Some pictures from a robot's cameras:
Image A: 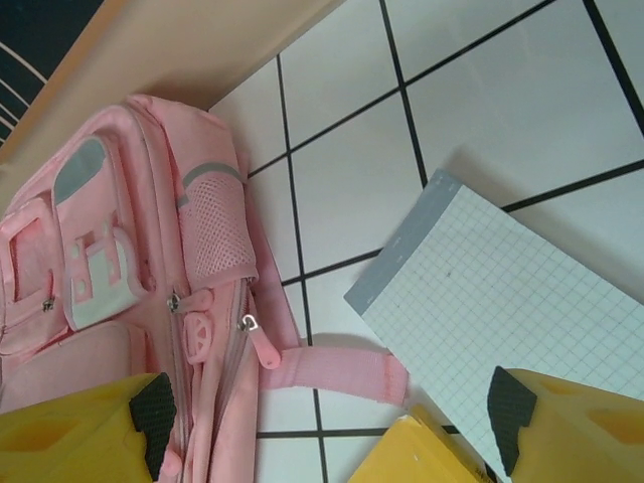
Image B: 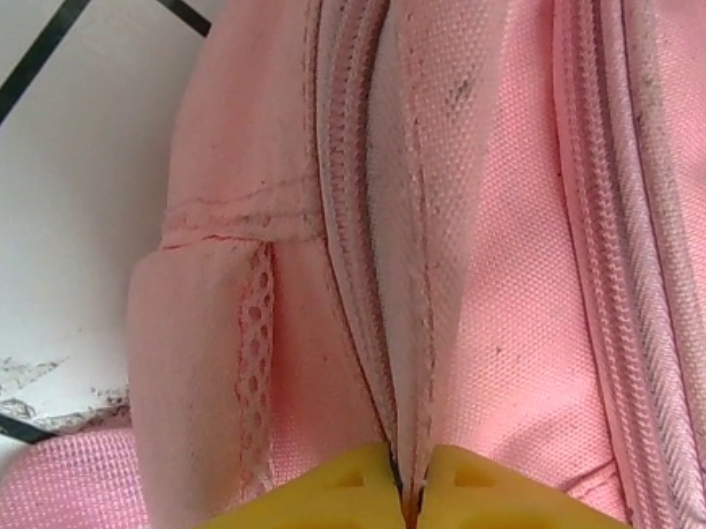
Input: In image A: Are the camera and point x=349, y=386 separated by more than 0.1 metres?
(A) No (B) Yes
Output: B
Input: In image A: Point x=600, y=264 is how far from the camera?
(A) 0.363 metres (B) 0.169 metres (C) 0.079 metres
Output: B
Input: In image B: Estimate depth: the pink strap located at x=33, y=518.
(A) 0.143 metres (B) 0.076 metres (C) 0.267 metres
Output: A
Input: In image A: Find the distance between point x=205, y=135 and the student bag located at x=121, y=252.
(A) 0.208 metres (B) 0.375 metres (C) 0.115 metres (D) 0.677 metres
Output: C
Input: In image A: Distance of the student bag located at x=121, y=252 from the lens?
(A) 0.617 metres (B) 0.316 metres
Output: B
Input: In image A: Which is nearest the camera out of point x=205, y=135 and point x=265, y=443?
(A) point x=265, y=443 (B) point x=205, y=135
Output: A
